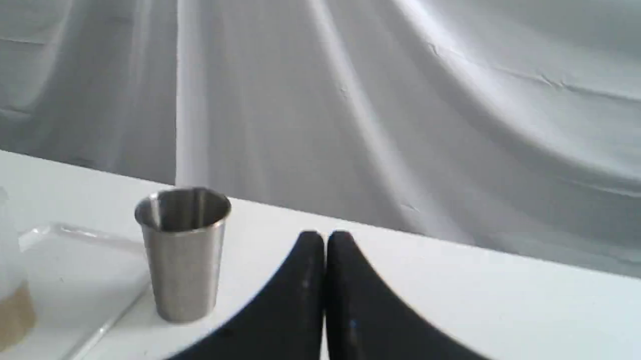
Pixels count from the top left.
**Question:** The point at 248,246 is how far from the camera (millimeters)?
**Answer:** 623 mm

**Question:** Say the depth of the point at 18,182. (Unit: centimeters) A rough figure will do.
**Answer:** 68 cm

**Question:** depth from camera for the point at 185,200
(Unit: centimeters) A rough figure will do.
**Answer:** 48 cm

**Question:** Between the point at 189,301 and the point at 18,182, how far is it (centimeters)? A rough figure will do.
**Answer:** 42 cm

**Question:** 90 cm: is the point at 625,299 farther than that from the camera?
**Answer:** no

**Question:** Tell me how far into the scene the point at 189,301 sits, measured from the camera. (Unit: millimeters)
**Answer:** 453 mm

